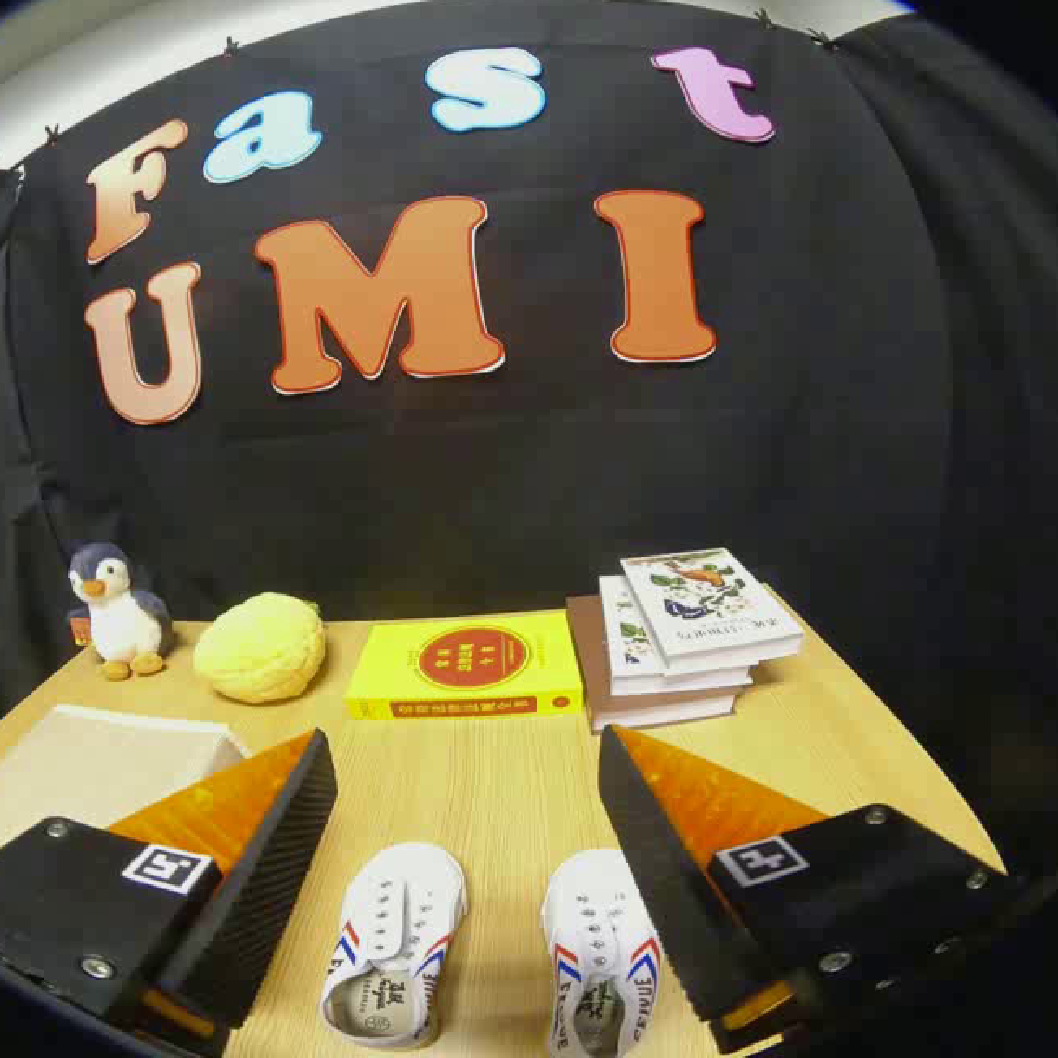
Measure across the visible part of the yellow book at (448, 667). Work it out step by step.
True size ≈ 24.8 cm
Endpoints: (356, 672), (575, 661)
Size in the image = √((575 - 356)² + (672 - 661)²) = 219 px
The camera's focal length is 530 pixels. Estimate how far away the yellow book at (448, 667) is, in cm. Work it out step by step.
Distance = focal length · true size / size in the image = 530 · 24.8 / 219 = 60.0 cm
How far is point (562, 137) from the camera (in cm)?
60.2
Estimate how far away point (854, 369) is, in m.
0.665
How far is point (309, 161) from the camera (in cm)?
65.7
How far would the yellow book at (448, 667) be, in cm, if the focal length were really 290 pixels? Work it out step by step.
Distance = focal length · true size / size in the image = 290 · 24.8 / 219 = 32.8 cm
